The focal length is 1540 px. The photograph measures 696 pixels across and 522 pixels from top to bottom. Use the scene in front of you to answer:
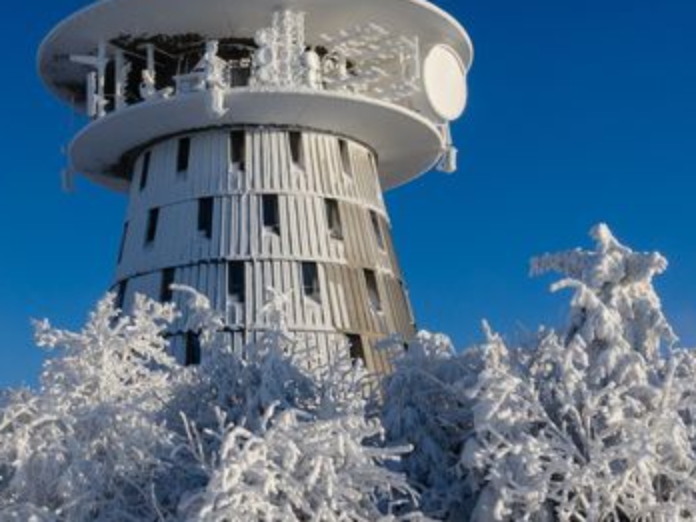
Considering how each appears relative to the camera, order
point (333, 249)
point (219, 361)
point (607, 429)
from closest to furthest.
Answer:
point (607, 429), point (219, 361), point (333, 249)

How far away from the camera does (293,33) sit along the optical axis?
3407cm

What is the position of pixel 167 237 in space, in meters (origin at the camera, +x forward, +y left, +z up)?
(33.79, 4.00, 0.53)

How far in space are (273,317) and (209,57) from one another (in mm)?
6420

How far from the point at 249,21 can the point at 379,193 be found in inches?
204

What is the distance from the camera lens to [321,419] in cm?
2364

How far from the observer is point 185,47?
3638 cm

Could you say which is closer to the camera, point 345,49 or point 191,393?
point 191,393

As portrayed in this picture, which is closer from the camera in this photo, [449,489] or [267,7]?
[449,489]

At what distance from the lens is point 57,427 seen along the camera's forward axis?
24.4 metres

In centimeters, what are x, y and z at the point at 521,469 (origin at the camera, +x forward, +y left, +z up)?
(2297, -249, -302)

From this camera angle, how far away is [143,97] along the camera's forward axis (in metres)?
34.7

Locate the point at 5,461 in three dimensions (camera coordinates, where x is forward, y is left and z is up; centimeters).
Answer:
(2405, 541, -316)

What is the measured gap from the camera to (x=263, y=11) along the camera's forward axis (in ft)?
113

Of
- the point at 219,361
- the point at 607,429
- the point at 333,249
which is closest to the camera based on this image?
the point at 607,429

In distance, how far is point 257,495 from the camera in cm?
2180

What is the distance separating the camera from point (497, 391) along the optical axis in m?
23.2

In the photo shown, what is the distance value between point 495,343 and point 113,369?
6269 mm

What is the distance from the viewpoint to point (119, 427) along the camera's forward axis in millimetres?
24586

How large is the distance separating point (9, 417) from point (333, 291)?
10.5m

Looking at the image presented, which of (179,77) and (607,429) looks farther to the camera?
(179,77)

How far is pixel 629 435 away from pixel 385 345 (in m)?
10.7

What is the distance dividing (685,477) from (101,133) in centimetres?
1719
